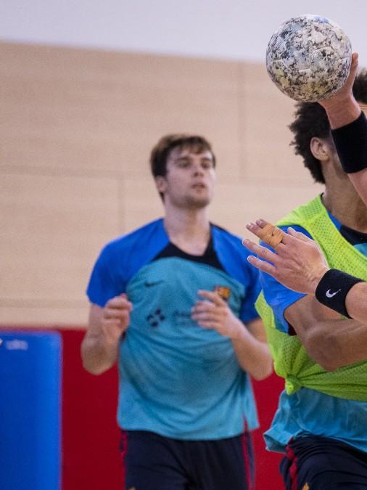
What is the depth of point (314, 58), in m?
5.383
